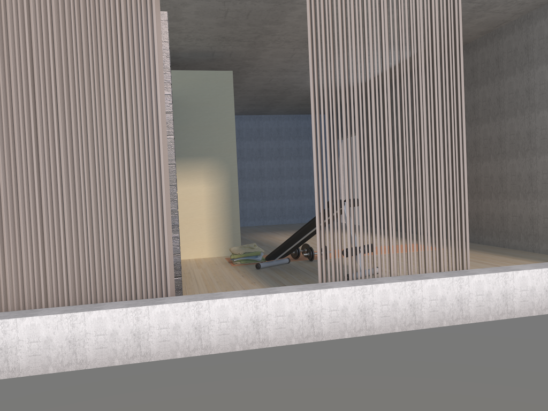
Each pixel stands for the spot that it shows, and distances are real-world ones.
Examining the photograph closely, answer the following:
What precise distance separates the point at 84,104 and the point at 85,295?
1108 millimetres

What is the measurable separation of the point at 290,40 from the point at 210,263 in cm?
300

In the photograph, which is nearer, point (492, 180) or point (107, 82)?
point (107, 82)

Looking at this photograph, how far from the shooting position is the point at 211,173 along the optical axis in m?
6.41

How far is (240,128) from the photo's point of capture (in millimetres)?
11770

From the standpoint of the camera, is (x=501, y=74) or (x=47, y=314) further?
(x=501, y=74)

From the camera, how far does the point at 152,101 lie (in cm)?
284

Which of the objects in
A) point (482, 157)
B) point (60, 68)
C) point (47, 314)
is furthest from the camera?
point (482, 157)

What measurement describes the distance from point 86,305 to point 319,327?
4.44 feet

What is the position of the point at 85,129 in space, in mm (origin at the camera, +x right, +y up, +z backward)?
(-1088, 437, -2737)

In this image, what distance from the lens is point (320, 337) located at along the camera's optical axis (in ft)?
9.34

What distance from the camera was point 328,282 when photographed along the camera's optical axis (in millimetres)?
3028

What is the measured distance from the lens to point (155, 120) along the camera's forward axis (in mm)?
2815

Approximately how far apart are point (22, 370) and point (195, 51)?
484 centimetres

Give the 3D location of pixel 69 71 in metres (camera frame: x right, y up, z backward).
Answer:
(-1.17, 0.76, -2.70)

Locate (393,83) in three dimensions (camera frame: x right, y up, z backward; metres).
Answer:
(0.79, 0.81, -3.14)

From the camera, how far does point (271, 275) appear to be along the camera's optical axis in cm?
486

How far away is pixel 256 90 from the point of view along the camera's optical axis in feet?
29.3

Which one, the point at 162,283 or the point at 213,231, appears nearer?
the point at 162,283

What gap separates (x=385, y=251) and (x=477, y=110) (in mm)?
2295

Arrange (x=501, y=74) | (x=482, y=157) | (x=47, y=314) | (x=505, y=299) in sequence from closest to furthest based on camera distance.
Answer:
(x=47, y=314) < (x=505, y=299) < (x=501, y=74) < (x=482, y=157)

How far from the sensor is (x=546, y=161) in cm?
530

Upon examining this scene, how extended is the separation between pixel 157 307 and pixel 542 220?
4642mm
